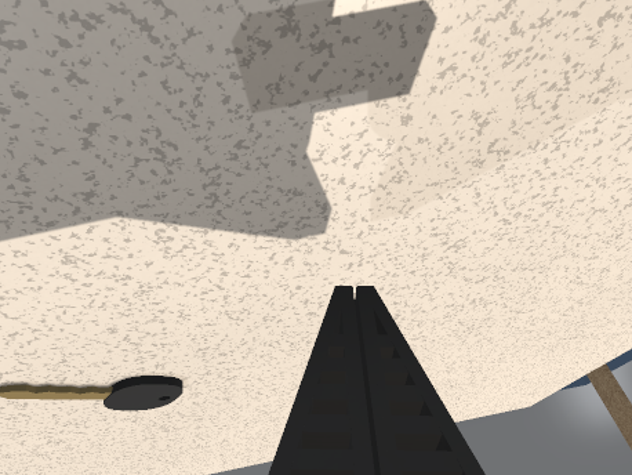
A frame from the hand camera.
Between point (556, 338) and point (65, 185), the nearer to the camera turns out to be point (65, 185).
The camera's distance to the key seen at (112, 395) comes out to 14.2 cm.
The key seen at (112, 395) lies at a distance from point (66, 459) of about 8.2 cm.
